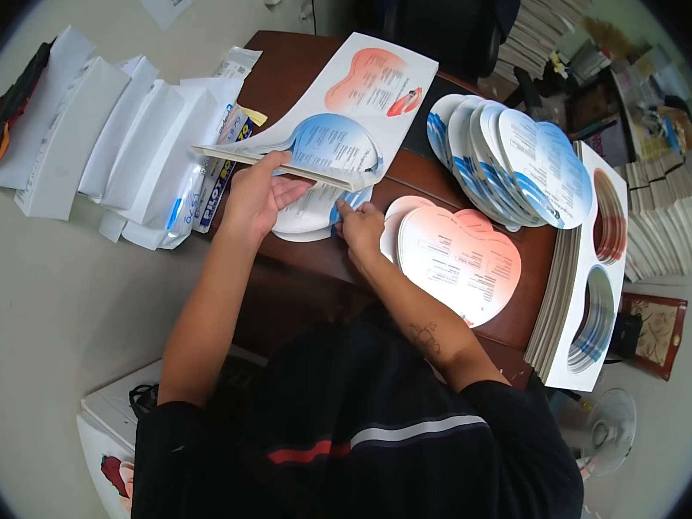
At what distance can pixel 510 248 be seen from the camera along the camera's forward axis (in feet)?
1.670

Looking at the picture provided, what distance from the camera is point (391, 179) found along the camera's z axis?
0.582 metres

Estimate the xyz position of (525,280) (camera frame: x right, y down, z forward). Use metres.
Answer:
(0.481, 0.049, 0.588)

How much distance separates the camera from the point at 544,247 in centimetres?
59.1

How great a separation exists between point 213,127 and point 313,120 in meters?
0.236

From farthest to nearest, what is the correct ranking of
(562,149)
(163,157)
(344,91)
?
(344,91), (562,149), (163,157)

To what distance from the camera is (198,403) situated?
233 millimetres

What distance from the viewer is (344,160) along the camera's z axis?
520mm

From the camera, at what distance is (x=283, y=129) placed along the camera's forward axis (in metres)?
0.518

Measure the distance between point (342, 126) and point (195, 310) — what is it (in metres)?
0.479

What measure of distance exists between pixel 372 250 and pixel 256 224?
0.644ft

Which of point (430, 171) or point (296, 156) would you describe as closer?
point (296, 156)

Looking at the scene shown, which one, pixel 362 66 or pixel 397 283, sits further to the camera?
pixel 362 66

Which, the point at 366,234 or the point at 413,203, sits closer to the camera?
the point at 366,234

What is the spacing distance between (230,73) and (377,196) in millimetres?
553

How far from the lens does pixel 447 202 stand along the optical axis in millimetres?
588

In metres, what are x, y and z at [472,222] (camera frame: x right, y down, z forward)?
(0.299, -0.090, 0.572)

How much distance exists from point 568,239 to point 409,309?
563 mm

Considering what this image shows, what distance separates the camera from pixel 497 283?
50.0cm

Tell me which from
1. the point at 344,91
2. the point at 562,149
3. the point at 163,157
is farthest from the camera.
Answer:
the point at 344,91

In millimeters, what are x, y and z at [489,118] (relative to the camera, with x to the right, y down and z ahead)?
(276, -276, 405)

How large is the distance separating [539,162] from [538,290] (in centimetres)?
37.3

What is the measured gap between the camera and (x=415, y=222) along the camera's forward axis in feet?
1.649
